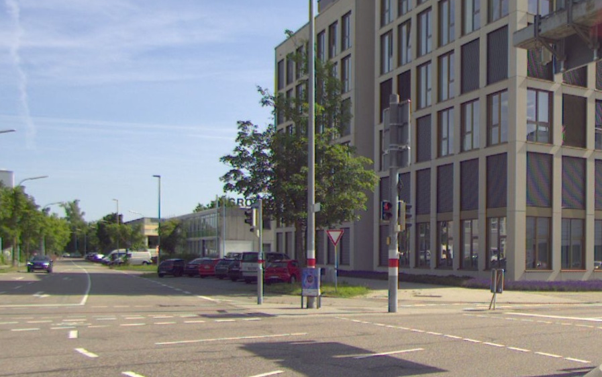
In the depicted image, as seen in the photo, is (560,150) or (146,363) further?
(560,150)

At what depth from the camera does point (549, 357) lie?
28.1 feet

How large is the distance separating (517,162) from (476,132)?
12.9 feet

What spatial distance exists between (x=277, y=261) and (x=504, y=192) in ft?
43.9

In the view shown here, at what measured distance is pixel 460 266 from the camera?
40.0 metres

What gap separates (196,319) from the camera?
15.2 metres

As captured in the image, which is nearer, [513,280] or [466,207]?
[513,280]

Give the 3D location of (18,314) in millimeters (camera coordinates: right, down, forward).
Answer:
(-6605, 2935, 16866)

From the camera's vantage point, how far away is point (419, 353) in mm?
9198

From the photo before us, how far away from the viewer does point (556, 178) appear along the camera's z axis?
36976 millimetres

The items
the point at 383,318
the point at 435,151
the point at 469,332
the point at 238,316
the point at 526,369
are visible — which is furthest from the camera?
the point at 435,151

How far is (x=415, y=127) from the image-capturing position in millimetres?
46082

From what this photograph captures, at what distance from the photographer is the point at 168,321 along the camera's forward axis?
14741mm

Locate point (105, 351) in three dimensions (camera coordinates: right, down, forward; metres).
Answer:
(-2.76, 2.27, 9.91)

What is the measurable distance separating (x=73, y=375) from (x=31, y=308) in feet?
39.2

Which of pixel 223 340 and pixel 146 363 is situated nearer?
pixel 146 363

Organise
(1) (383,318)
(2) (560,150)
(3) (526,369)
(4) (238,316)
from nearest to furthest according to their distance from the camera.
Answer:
(3) (526,369)
(1) (383,318)
(4) (238,316)
(2) (560,150)

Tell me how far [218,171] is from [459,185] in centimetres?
1512

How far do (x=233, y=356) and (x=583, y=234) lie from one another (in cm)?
3345

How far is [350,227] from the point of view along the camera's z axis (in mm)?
54806

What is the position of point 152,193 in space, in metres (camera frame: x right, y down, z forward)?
(-13.11, 0.61, 63.11)

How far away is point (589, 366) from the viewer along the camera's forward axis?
7021 mm

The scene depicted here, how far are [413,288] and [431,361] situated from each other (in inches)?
856
